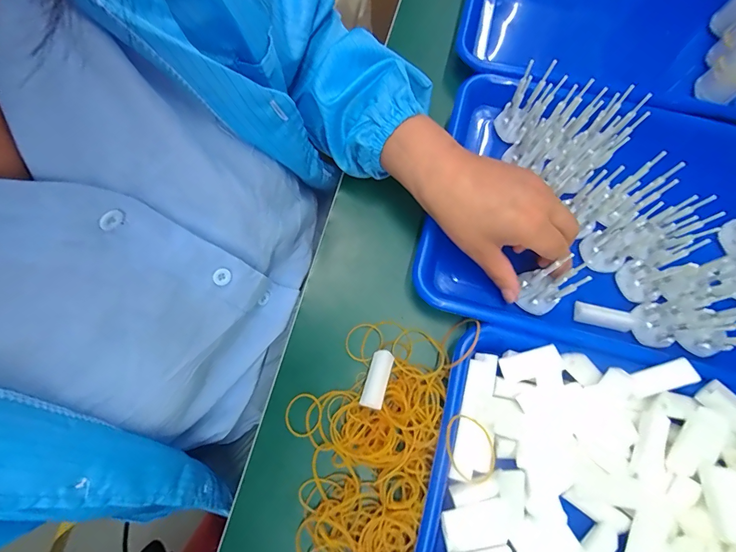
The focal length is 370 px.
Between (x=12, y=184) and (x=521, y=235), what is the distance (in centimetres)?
29.2

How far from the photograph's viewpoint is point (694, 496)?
27.3 cm

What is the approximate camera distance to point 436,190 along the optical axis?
0.296 m

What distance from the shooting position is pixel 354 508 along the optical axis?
0.956 ft

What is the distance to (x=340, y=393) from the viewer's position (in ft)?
1.041

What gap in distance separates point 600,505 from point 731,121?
384mm

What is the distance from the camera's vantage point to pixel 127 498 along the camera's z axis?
22.0cm

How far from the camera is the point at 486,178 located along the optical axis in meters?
0.289

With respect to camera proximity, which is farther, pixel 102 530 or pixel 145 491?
pixel 102 530

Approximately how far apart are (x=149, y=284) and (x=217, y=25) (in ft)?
0.519

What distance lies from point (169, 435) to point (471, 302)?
25.3 cm

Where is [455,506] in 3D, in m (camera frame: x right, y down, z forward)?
(0.066, 0.172, 0.280)

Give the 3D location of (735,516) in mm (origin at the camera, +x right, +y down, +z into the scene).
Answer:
(247, 162, 252)

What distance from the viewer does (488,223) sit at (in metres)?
0.284

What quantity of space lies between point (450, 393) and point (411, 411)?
0.034m

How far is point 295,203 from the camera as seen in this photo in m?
0.327

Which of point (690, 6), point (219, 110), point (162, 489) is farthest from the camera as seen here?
point (690, 6)

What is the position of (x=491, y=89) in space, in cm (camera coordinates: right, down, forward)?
(12.6, -18.9, 38.0)

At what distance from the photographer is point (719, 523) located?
0.257 m

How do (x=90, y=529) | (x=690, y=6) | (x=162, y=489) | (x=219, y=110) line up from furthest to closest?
(x=90, y=529), (x=690, y=6), (x=162, y=489), (x=219, y=110)

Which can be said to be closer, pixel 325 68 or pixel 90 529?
pixel 325 68

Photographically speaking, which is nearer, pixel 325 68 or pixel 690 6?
pixel 325 68
